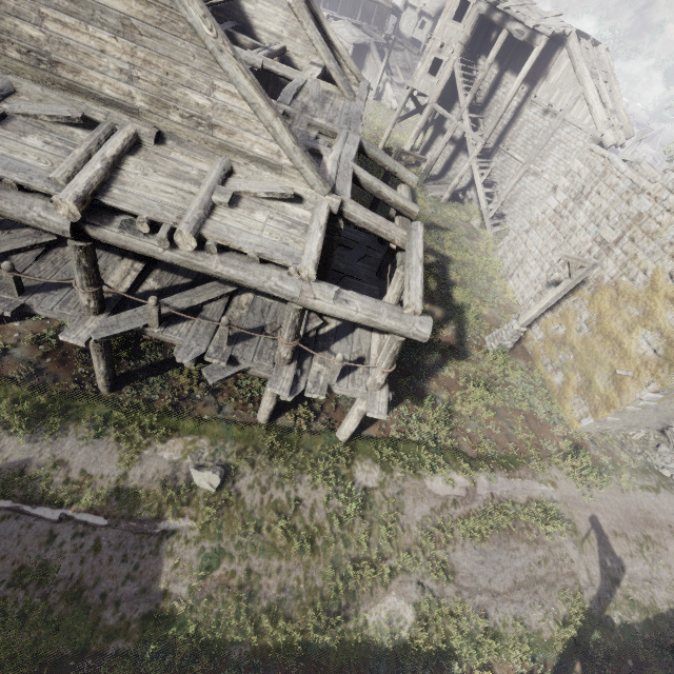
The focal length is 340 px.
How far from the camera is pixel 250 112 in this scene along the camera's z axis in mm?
6605

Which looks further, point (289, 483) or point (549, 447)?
point (549, 447)

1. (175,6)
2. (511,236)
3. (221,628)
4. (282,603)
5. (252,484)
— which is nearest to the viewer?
(175,6)

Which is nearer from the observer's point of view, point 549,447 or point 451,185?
point 549,447

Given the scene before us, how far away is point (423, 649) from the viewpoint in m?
7.64

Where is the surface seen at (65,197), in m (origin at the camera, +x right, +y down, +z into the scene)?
(-4.42, -2.27, 5.49)

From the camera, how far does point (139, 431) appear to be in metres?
8.69

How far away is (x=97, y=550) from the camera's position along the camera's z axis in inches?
277

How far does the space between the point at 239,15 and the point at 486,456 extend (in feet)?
72.3

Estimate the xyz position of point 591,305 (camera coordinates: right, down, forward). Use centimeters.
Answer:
(993, -121, 1316)

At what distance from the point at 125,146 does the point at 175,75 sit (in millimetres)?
1627

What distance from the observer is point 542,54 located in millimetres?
19625

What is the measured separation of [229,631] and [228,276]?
23.7ft

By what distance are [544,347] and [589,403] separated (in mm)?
2967

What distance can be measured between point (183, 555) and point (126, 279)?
6.43m

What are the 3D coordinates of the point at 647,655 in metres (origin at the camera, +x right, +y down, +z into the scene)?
(8.25, 8.47, 8.96)

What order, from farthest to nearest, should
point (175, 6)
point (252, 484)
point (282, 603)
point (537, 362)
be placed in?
point (537, 362), point (252, 484), point (282, 603), point (175, 6)

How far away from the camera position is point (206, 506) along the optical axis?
320 inches

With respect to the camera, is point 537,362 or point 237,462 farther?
point 537,362

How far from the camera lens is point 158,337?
25.3 ft

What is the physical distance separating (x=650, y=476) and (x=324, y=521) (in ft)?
41.9

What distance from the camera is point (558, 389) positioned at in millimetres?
14008

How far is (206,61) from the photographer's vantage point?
6.09 meters
